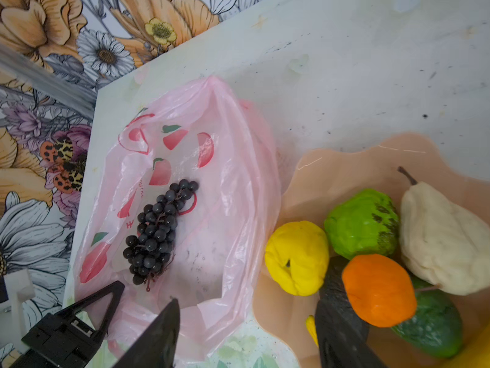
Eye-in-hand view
**Question:** i need the depth for the peach bowl located at (341, 166)
I need it in cm. Leave out the unit.
**Answer:** 24.0

**Question:** In the gripper frame, what is the left/right and up/down move toward the peach bowl located at (341, 166) (cm)? Leave out the unit. Count right and up as positive.
**Answer:** [+11.2, +0.6]

